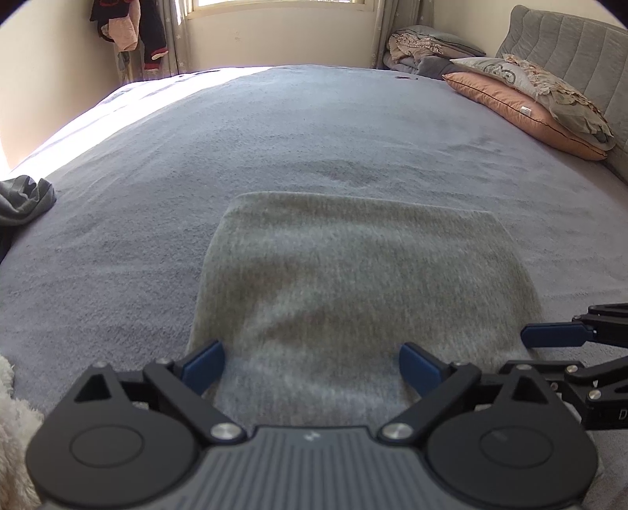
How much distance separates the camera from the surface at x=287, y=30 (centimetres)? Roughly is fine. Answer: 169
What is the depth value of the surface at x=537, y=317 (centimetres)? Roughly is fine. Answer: 17
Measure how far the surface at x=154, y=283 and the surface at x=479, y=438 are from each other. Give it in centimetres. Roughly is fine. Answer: 24
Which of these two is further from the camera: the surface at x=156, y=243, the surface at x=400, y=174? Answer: surface at x=400, y=174
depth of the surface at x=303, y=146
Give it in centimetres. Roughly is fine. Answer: 41
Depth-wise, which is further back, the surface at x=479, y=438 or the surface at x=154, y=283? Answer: surface at x=154, y=283
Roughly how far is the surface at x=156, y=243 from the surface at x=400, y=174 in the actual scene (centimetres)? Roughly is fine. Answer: 30
